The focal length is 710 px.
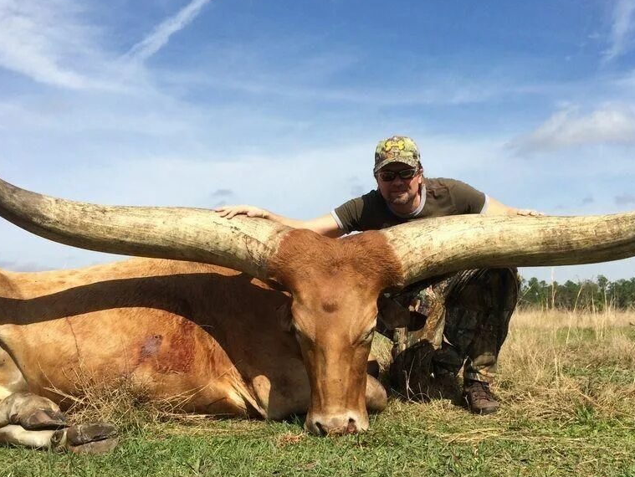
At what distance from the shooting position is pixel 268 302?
211 inches

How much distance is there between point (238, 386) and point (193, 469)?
65.4 inches

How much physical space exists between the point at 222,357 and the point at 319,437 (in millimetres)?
1225

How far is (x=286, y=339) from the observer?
16.8 ft

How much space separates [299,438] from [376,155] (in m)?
2.66

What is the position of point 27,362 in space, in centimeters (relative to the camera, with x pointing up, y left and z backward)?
(-87, 203, -506)

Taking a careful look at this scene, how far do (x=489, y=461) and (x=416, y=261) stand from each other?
5.20ft

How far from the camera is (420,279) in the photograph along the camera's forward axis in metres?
4.83

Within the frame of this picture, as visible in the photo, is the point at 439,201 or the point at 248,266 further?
the point at 439,201

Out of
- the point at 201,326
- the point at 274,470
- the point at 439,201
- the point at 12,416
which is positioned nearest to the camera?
the point at 274,470

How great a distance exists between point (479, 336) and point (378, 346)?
1.78 meters

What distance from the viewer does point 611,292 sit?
21.3 metres

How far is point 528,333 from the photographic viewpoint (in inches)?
390

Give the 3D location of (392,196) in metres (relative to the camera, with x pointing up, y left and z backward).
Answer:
(0.35, -0.63, -6.00)

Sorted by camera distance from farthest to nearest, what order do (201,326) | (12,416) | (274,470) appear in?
(201,326), (12,416), (274,470)

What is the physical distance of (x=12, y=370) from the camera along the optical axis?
514 centimetres

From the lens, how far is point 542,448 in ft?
12.2

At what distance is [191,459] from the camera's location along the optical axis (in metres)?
3.63

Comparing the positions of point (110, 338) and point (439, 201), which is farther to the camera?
point (439, 201)

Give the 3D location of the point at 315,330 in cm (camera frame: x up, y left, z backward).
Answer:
(-58, 1, -445)

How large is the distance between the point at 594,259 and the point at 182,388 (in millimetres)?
2989

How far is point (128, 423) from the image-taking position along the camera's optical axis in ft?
15.3

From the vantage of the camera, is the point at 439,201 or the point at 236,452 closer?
the point at 236,452
